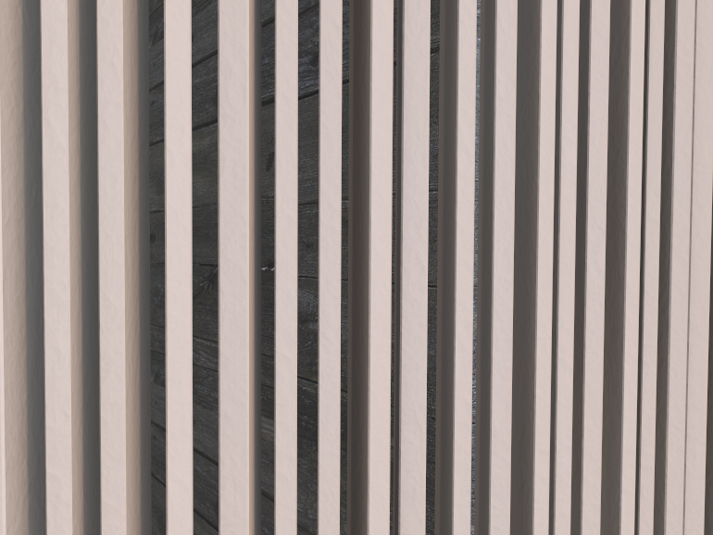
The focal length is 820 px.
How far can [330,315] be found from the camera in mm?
457

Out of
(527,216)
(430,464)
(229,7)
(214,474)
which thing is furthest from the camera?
(214,474)

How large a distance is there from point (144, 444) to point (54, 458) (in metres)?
0.07

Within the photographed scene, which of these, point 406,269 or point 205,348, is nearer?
point 406,269

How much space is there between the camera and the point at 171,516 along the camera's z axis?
0.41 metres

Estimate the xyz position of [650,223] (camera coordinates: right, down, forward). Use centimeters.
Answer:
(21, -3, 59)

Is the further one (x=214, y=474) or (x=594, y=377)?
(x=214, y=474)

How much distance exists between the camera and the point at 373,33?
0.47 metres

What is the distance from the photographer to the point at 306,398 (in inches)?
62.3

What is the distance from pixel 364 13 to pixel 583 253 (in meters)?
0.22

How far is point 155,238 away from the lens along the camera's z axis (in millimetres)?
2426

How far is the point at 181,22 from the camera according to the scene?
0.41 meters

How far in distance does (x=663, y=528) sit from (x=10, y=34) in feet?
1.78

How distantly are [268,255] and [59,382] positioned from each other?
135 cm

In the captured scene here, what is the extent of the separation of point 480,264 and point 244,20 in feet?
0.78

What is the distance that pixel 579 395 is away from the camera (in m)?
0.57

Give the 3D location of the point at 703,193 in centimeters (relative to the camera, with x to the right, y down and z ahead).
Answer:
(26, -5, 61)

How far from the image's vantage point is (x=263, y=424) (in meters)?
1.76

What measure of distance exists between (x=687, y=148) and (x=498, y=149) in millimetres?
172

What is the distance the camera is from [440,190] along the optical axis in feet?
1.82

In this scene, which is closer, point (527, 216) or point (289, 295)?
point (289, 295)

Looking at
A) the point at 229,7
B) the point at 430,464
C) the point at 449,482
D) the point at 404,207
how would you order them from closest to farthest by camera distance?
the point at 229,7 < the point at 404,207 < the point at 449,482 < the point at 430,464

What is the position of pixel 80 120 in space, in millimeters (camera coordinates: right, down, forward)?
(-136, -72, 403)
